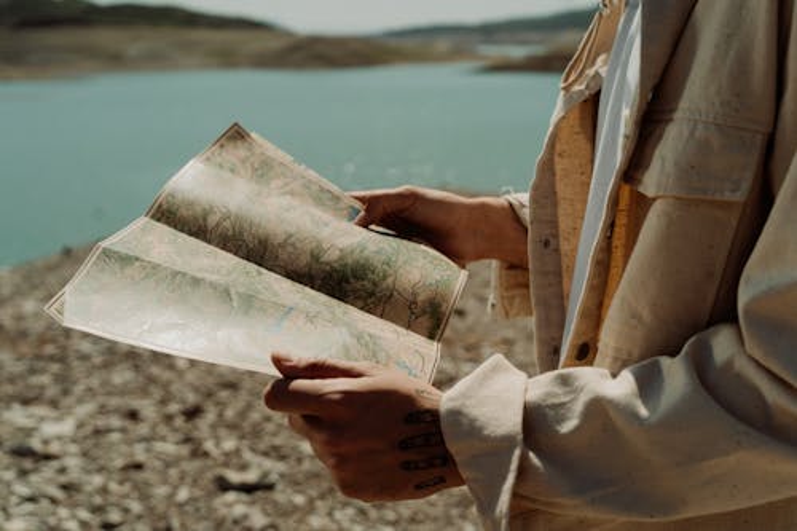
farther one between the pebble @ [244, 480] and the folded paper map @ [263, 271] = the pebble
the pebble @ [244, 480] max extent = 0.3 ft
